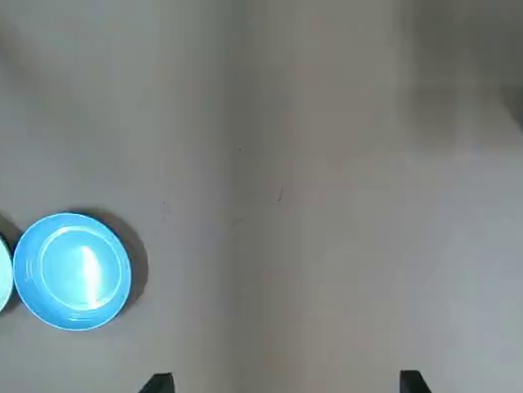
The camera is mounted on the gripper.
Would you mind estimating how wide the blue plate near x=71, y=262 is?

Roughly 0.194 m

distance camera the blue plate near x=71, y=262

Roughly 0.650 m

